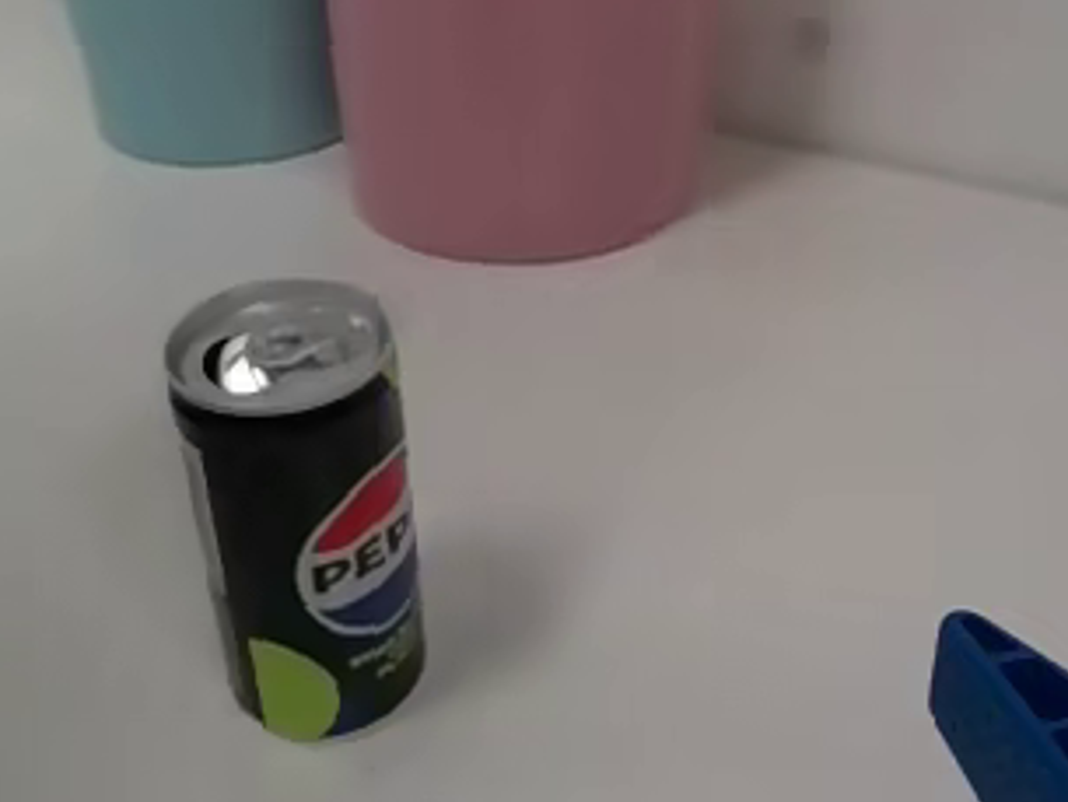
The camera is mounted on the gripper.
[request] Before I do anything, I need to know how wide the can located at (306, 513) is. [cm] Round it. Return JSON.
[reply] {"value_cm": 5}
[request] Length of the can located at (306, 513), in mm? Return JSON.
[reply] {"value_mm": 112}
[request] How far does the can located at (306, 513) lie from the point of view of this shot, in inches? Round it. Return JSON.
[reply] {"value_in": 12}
